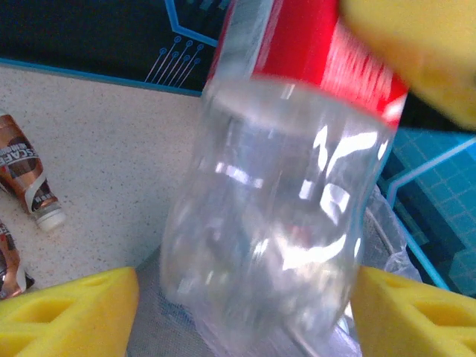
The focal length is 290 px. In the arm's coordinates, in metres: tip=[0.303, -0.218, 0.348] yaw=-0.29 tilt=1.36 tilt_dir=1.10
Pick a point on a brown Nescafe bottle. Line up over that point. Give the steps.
Brown Nescafe bottle: pixel (22, 174)
Going straight down, the gripper lands: below the picture
Gap right in the picture ≈ -0.115 m
Gap up in the picture ≈ 0.212 m
Picture right, in the arm's axes = (cos(yaw), sin(yaw)) = (cos(-0.29), sin(-0.29)) = (0.958, -0.286)
Picture up, in the arm's axes = (-sin(yaw), cos(yaw)) = (0.286, 0.958)
Move = gap right × picture right + gap up × picture up = -0.115 × (0.958, -0.286) + 0.212 × (0.286, 0.958) = (-0.050, 0.236) m
Target = tip + move = (0.303, -0.218) + (-0.050, 0.236) = (0.253, 0.018) m
Distance to move = √((-0.050)² + 0.236²) = 0.241 m
Lined up already (within 0.02 m)? 0.241 ≥ 0.02, so no
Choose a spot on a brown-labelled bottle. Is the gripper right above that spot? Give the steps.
Brown-labelled bottle: pixel (15, 280)
Going straight down, the gripper lands: below the picture
Gap right in the picture ≈ -0.059 m
Gap up in the picture ≈ 0.096 m
Picture right, in the arm's axes = (cos(yaw), sin(yaw)) = (cos(-0.29), sin(-0.29)) = (0.958, -0.286)
Picture up, in the arm's axes = (-sin(yaw), cos(yaw)) = (0.286, 0.958)
Move = gap right × picture right + gap up × picture up = -0.059 × (0.958, -0.286) + 0.096 × (0.286, 0.958) = (-0.029, 0.109) m
Target = tip + move = (0.303, -0.218) + (-0.029, 0.109) = (0.274, -0.109) m
Distance to move = √((-0.029)² + 0.109²) = 0.113 m
Lined up (within 0.02 m)? 0.113 ≥ 0.02, so no
